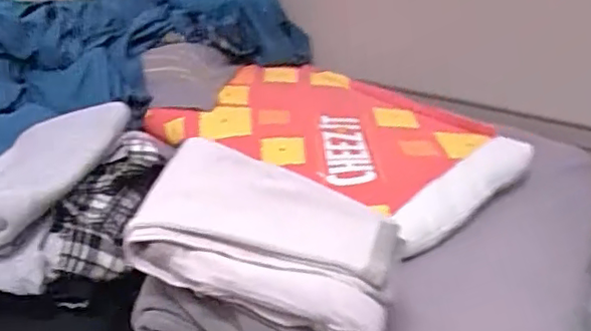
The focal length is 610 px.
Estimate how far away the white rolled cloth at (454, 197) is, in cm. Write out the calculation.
Opposite edges: (400, 252), (533, 146)
Actual size ≈ 24.5 cm
Size in pixels = √((533 - 400)² + (252 - 146)²) = 170 px
Depth = focal length · actual size / size in pixels = 610 · 24.5 / 170 = 87.9 cm
